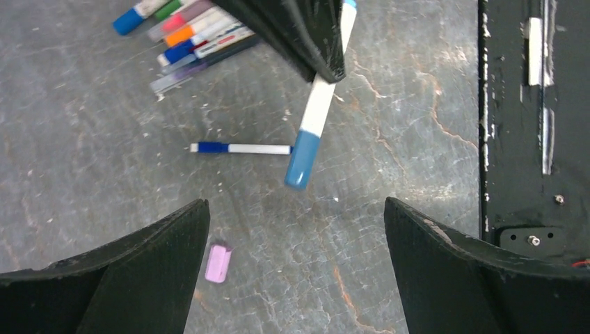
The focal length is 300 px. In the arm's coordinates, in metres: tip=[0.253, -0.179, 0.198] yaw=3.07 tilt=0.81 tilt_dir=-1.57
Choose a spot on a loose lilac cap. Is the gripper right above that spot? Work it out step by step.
Loose lilac cap: at (218, 263)
Spot straight below the gripper: (309, 171)
Offset right in the image ≈ -0.101 m
Offset up in the image ≈ -0.101 m
Image right, in the arm's axes = (cos(yaw), sin(yaw)) = (cos(3.07), sin(3.07)) = (-0.997, 0.072)
Image up, in the arm's axes = (-sin(yaw), cos(yaw)) = (-0.072, -0.997)
Move = offset right × image right + offset up × image up = -0.101 × (-0.997, 0.072) + (-0.101) × (-0.072, -0.997) = (0.108, 0.093) m
Goal = tip + move = (0.253, -0.179) + (0.108, 0.093) = (0.361, -0.086) m
Length of the move = √(0.108² + 0.093²) = 0.143 m
Lined up (within 0.02 m)? 0.143 ≥ 0.02, so no
